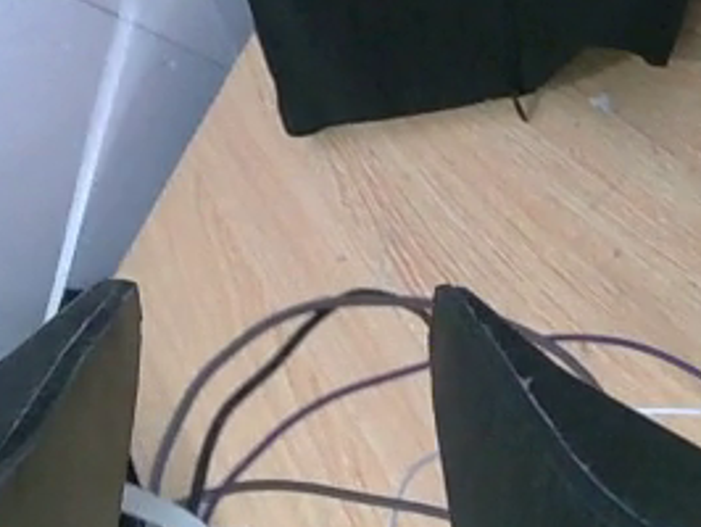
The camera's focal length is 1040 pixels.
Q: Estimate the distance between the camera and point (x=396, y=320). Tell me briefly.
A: Judging by eye, point (x=396, y=320) is 45.0 cm from the camera.
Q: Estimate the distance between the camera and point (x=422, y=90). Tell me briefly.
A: Judging by eye, point (x=422, y=90) is 45.6 cm from the camera.
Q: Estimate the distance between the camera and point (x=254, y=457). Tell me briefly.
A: Judging by eye, point (x=254, y=457) is 50.6 cm from the camera.
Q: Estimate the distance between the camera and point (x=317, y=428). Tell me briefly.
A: Judging by eye, point (x=317, y=428) is 47.2 cm from the camera.
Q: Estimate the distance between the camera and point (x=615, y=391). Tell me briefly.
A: Judging by eye, point (x=615, y=391) is 35.0 cm from the camera.
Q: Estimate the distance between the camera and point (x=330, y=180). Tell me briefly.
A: Judging by eye, point (x=330, y=180) is 51.9 cm from the camera.
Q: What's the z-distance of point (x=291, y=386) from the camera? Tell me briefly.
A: Point (x=291, y=386) has a depth from the camera of 49.7 cm.
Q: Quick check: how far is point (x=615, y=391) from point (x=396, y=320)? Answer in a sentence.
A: In the real scene, point (x=615, y=391) and point (x=396, y=320) are separated by 12.2 cm, point to point.
